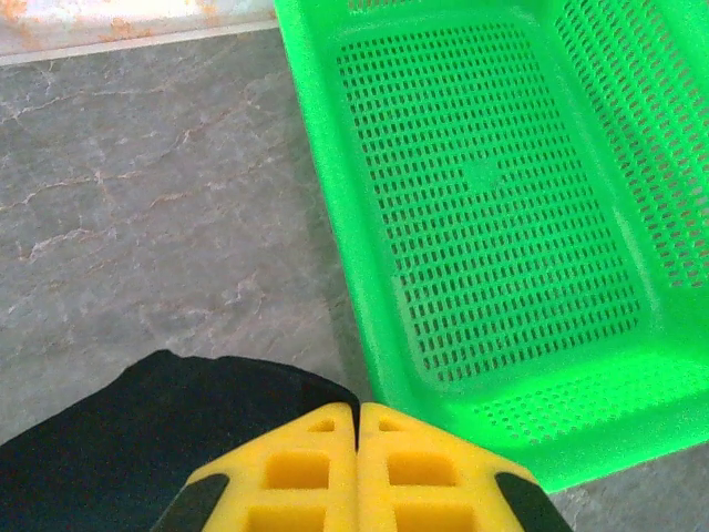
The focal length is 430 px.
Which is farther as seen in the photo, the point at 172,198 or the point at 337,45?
the point at 337,45

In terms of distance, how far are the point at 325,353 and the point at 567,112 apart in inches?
10.64

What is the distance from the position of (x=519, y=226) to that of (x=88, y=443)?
1.032 feet

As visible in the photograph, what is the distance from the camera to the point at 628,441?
0.198 meters

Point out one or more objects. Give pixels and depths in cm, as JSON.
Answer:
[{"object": "desk", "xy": [144, 166], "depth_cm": 31.4}]

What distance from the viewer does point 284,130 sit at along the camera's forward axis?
332 millimetres

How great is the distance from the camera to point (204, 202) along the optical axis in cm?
31.0

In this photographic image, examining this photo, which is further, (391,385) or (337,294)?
(337,294)

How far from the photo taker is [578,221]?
1.073 ft

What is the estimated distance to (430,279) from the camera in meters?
0.304

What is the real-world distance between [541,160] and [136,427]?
336 mm

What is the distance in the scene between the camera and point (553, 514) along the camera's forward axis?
0.054 metres

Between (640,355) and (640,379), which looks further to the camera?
(640,355)

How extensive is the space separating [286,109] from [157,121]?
0.097m

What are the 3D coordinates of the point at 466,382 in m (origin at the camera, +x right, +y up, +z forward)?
(0.072, -0.080, 0.287)

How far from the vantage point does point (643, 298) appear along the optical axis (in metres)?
0.315

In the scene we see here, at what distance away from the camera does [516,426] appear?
0.232 metres

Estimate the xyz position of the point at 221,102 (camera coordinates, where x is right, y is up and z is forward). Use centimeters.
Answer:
(-10.7, 12.4, 33.4)
